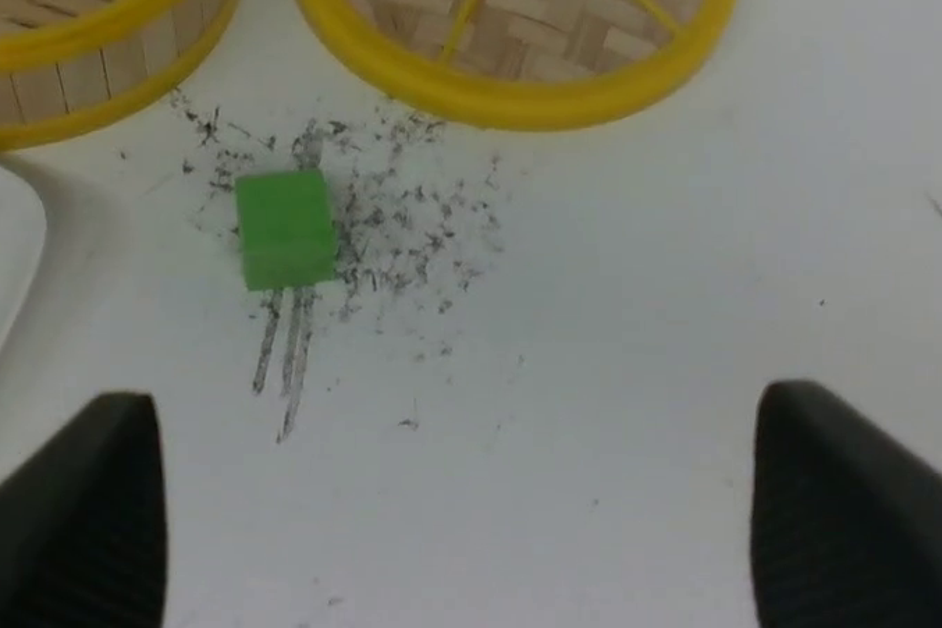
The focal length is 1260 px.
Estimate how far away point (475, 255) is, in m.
0.520
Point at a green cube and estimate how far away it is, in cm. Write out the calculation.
Pixel: (287, 240)
Opposite edges: (280, 173), (293, 287)
Span in the image = √((293 − 280)² + (287 − 173)²) = 115 px
Real span ≈ 4.5 cm
Depth = focal length × real span / span in the image = 1260 × 4.5 / 115 = 49.3 cm
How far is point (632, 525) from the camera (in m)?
0.457
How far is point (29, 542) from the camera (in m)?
0.088
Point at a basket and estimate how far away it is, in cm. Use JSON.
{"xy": [3, 10], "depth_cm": 54.1}
